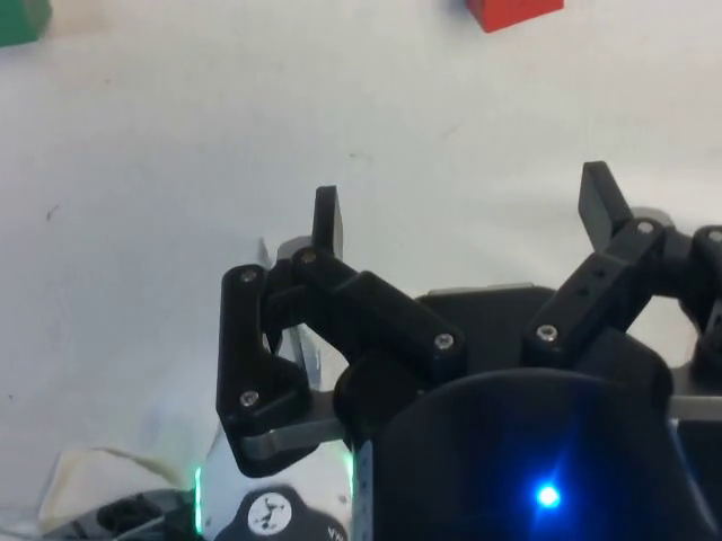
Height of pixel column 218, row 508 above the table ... 3.5 in
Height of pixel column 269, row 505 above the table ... 4.3 in
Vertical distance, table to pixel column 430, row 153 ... 0.0 in
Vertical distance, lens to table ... 17.7 in
